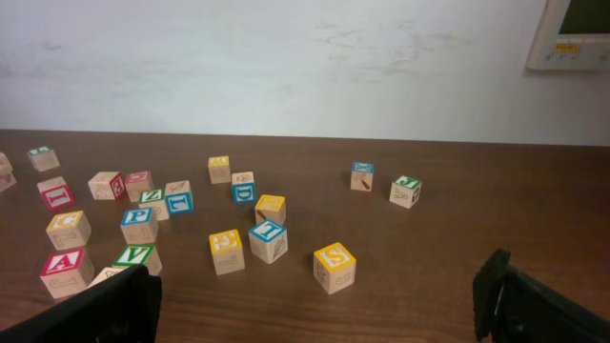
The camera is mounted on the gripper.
Depth to point (339, 138), please. [metres] Answer: 0.638
What is the range offset of point (40, 140) behind point (584, 66), in metres? Answer: 0.103
Can you tell how far point (388, 150) is from the camera, in metres? Answer: 0.591
Is point (447, 83) less than 0.77 meters out from the lens? True or false? Answer: true
At what distance from the camera does point (463, 72) appear, in metres? Answer: 0.563
How far off is point (172, 40) from whoever took this picture, in metres? Answer: 0.574
